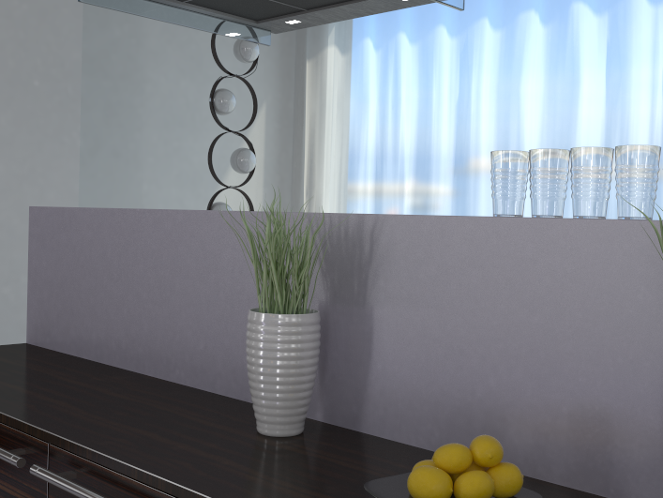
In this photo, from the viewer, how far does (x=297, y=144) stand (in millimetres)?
6193

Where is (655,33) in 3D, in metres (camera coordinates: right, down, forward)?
(1.66, -1.11, 4.22)

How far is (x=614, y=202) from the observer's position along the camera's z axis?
4411 millimetres

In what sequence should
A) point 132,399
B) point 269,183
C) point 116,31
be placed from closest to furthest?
point 132,399 < point 116,31 < point 269,183

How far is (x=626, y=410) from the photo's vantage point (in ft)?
4.25

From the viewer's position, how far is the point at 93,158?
516 cm

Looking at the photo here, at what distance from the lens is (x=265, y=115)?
612 cm

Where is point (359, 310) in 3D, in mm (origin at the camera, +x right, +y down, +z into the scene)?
(58, 127, 1703)

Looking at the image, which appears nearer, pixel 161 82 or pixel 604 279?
pixel 604 279

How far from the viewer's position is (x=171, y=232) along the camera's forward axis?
2.18m

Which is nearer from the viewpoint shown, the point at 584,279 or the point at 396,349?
the point at 584,279

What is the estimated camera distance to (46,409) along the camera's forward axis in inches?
72.0

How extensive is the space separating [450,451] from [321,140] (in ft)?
16.0

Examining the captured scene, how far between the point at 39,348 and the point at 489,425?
1.67 m

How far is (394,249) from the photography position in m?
1.64

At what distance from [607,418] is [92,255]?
1629 mm

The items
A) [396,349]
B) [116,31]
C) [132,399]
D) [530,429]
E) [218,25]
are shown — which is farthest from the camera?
[116,31]

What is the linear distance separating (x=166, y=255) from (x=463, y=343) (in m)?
0.96

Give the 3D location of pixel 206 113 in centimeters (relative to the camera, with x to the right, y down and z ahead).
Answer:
(-85, -93, 574)

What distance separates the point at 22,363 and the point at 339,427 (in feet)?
3.60

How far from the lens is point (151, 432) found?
1653 mm

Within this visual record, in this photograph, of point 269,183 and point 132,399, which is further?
point 269,183

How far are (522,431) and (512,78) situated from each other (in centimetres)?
376
